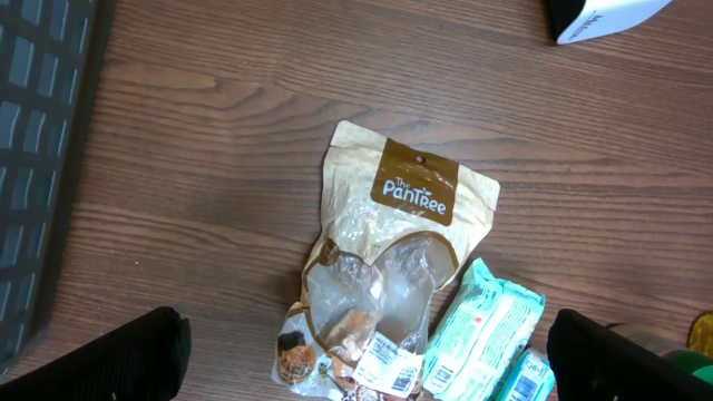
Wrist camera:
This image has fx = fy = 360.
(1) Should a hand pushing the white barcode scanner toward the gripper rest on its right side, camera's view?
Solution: yes
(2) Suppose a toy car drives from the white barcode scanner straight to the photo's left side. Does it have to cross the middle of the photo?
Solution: yes
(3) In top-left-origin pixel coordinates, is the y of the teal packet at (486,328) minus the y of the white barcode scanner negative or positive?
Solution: positive
